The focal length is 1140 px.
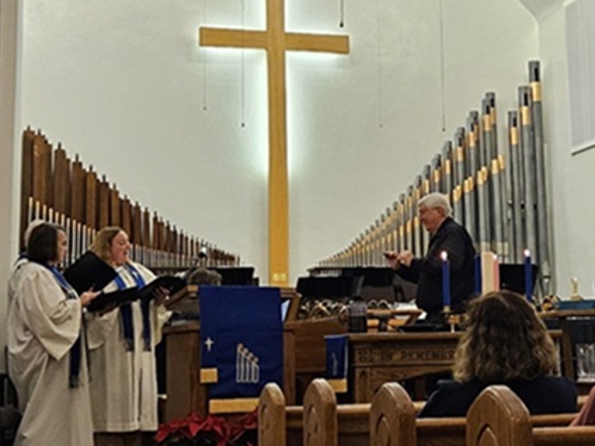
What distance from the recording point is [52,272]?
5916mm

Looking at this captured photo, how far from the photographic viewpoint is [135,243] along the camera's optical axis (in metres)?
8.64

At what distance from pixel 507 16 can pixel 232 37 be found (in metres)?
2.77

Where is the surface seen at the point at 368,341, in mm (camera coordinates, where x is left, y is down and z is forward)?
(-334, 556, 5362)

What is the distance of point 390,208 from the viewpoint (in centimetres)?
1055

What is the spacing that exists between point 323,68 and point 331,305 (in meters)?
4.07

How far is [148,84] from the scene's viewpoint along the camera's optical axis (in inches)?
394

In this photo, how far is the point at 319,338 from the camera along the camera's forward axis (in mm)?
5829

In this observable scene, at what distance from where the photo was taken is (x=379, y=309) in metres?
6.61

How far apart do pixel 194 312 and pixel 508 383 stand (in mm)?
3608

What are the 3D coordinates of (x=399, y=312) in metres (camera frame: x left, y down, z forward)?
(-0.57, 0.50, 6.36)

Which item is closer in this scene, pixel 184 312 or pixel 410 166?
pixel 184 312

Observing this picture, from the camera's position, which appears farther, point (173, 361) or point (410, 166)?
point (410, 166)

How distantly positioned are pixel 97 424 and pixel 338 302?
1.77 meters

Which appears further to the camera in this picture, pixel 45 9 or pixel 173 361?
pixel 45 9

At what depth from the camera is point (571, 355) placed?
7.07 m

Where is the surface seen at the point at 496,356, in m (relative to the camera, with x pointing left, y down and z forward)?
(-0.53, 0.36, 3.05)

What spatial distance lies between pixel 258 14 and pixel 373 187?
192 cm

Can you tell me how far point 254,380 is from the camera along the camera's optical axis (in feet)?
18.1

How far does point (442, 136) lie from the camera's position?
10791mm

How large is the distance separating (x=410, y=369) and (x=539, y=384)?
232 centimetres
